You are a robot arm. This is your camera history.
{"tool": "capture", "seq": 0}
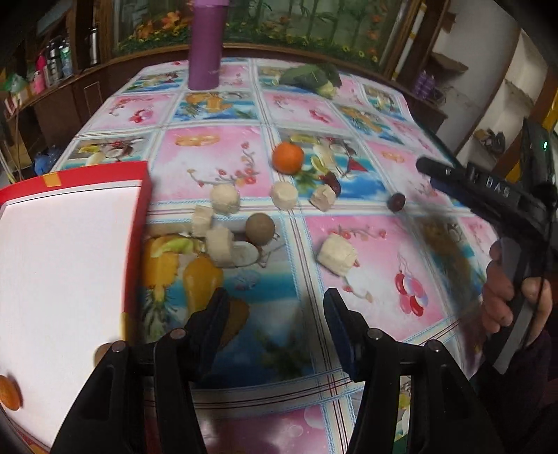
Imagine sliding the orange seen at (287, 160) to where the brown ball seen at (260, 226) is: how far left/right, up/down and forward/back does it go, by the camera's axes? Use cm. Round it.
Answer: 2 centimeters to the left, then 7 centimeters down, then 4 centimeters back
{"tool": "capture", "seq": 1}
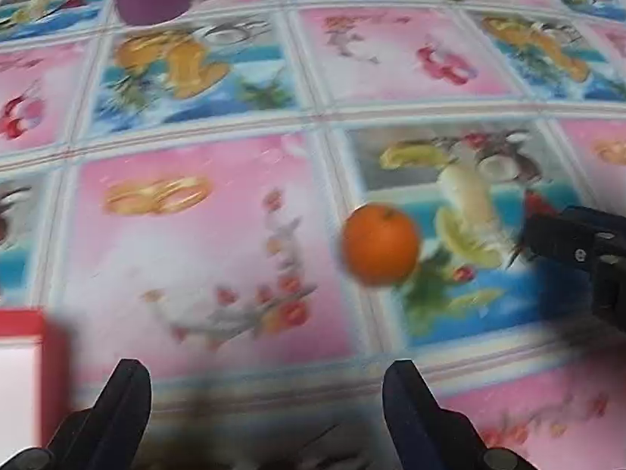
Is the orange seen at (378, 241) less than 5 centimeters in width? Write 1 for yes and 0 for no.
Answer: 1
